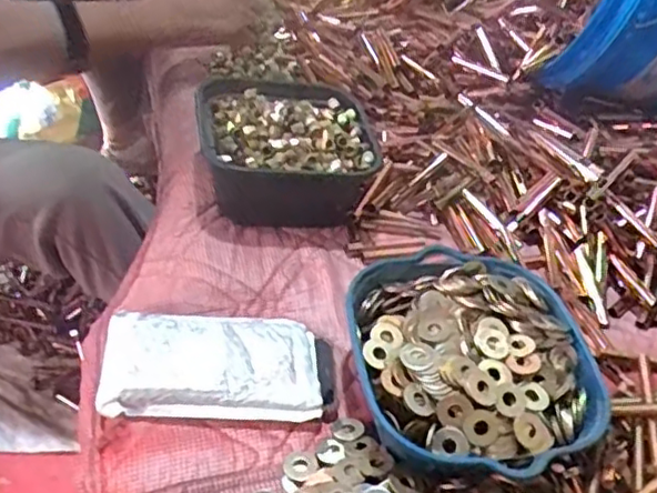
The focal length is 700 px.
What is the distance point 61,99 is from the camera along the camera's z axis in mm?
1274

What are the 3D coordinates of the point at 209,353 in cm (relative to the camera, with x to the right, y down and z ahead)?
(-9.1, 8.2, 53.6)

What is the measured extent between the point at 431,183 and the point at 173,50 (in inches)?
13.71

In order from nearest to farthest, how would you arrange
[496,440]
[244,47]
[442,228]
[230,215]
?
[496,440] < [230,215] < [442,228] < [244,47]

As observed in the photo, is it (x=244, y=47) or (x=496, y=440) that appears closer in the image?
(x=496, y=440)

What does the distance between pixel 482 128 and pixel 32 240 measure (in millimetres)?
511

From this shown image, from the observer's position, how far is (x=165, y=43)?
814mm

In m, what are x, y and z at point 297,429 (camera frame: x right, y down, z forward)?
(-0.023, 0.137, 0.525)

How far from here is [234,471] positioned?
0.498 m

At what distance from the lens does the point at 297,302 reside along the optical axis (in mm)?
619

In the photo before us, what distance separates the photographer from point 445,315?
21.22 inches

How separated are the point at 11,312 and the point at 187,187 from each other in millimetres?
501

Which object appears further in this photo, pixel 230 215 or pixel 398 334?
pixel 230 215

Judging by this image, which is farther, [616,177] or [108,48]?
[108,48]

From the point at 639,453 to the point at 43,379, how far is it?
0.835 m

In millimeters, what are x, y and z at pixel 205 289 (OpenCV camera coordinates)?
(-106, 37, 604)

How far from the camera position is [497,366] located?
510 mm

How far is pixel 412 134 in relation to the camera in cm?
80.4

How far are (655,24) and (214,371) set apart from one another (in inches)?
22.27

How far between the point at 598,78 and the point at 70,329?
810 millimetres

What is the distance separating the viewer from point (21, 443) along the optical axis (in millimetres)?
965

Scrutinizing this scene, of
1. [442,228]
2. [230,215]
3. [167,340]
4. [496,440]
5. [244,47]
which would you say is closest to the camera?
[496,440]

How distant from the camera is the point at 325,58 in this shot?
92.5 centimetres
